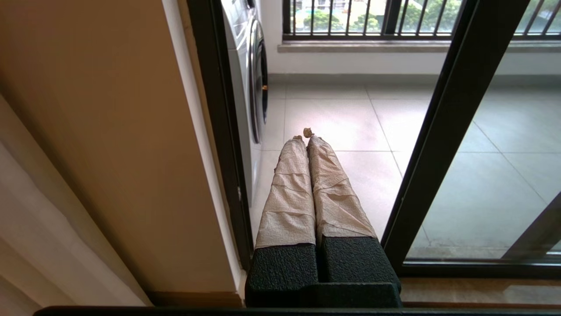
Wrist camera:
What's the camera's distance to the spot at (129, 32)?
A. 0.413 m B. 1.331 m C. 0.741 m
A. 0.413 m
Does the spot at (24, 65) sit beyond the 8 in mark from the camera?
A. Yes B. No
A. Yes
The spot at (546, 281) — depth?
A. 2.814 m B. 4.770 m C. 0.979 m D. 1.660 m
C. 0.979 m
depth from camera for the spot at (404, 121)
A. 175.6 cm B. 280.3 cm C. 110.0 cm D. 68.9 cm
A. 175.6 cm
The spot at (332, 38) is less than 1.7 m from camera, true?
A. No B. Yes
A. No
